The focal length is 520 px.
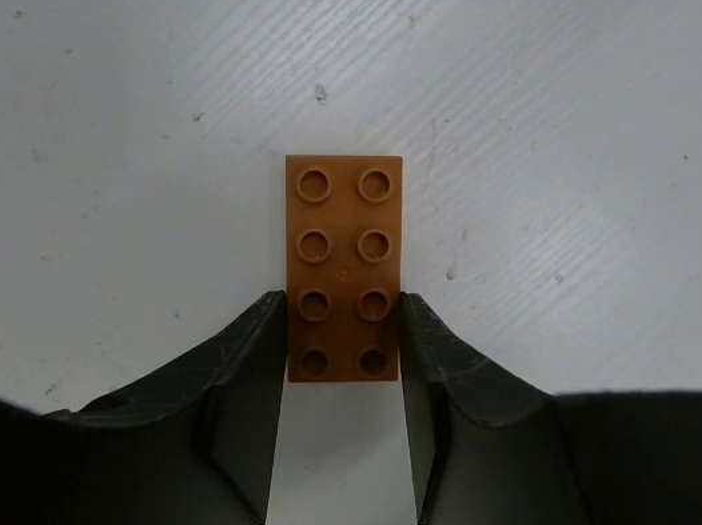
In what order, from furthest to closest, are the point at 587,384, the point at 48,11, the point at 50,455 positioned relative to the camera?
the point at 587,384, the point at 48,11, the point at 50,455

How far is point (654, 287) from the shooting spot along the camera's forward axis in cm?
15.9

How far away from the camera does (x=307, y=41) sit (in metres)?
0.143

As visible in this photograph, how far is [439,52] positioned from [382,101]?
21 millimetres

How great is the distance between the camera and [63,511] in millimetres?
47

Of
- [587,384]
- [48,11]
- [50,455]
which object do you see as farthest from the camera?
[587,384]

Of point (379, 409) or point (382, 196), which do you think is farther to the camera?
point (379, 409)

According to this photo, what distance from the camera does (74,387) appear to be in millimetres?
155

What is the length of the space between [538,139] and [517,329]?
57mm

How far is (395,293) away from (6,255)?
4.35 inches

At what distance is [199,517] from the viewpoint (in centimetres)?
7.3

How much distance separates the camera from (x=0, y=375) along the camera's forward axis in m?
0.153

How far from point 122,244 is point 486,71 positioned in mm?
115

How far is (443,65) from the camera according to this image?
0.145 metres

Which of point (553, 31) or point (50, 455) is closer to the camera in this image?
point (50, 455)

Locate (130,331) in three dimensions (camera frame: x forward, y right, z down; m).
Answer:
(0.153, -0.064, 0.020)

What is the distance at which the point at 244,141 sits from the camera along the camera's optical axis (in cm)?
14.6

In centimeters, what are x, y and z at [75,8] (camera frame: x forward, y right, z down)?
(13.8, -7.4, -6.8)

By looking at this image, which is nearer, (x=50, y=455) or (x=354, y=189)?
(x=50, y=455)

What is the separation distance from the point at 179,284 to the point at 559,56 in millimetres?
128

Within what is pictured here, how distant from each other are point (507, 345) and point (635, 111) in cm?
7.9

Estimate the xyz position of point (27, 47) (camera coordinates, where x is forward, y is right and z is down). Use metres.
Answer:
(0.139, -0.087, -0.058)

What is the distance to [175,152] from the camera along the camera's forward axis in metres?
0.146
